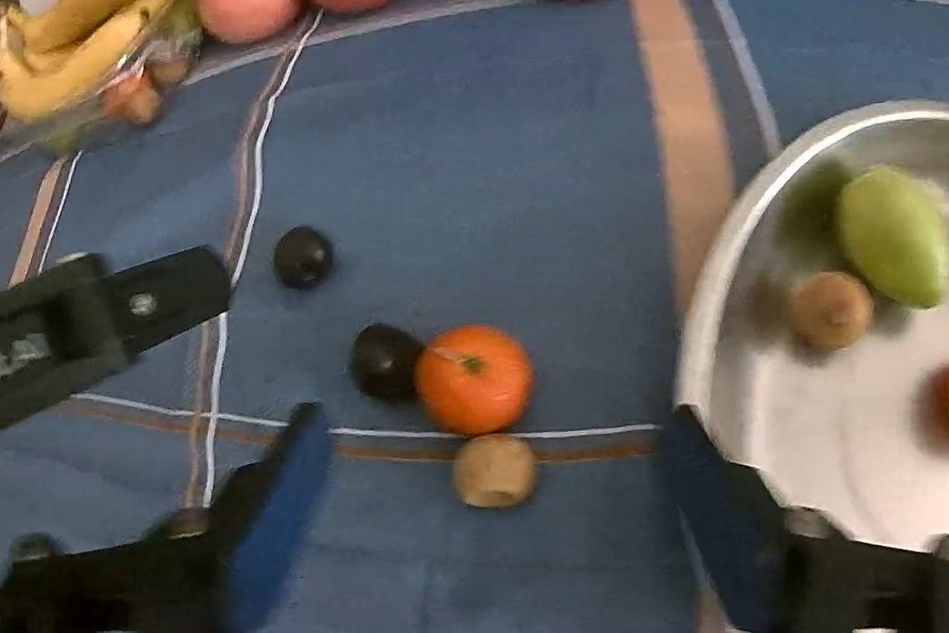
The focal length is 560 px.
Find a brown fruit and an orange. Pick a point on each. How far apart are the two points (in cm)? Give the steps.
Brown fruit: pixel (834, 304), depth ~ 15.0 cm
Orange: pixel (474, 374), depth ~ 16.5 cm
Difference in the image plane ~ 11.3 cm
Depth difference = 16.5 - 15.0 = 1.5 cm
Straight-line distance = sqrt(difference in the image plane**2 + depth difference**2) = sqrt(11.3**2 + 1.5**2) = 11.4 cm
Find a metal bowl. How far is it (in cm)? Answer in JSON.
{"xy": [848, 436], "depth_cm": 15.0}
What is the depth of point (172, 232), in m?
0.257
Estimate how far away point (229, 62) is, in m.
0.310
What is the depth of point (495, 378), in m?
0.165
